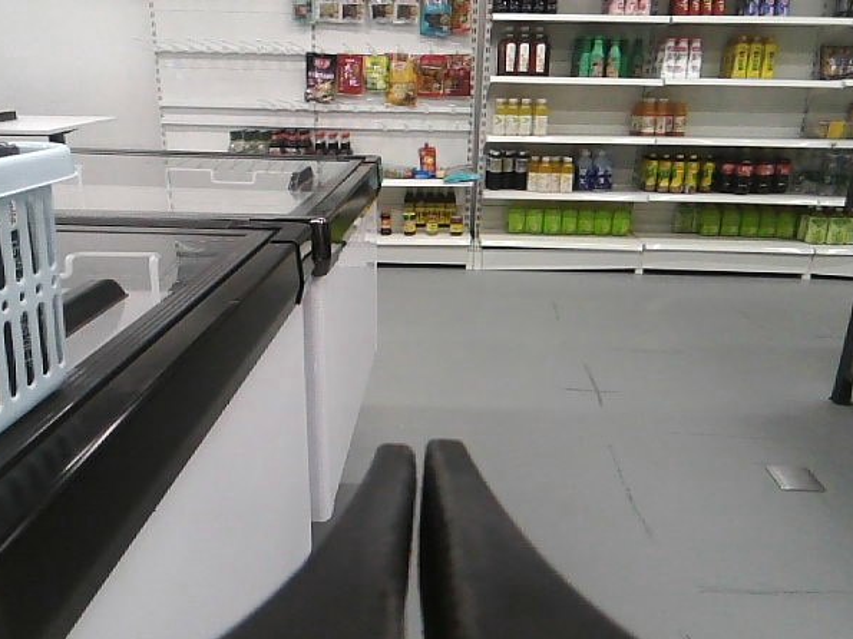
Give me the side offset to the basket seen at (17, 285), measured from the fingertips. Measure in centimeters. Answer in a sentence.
The off-center distance of the basket seen at (17, 285) from the gripper centerline is 21.9 cm left.
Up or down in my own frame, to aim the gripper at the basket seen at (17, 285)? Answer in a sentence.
To aim directly at the basket seen at (17, 285), the end effector must shift, in its own frame, down.
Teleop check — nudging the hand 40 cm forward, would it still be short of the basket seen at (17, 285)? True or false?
false
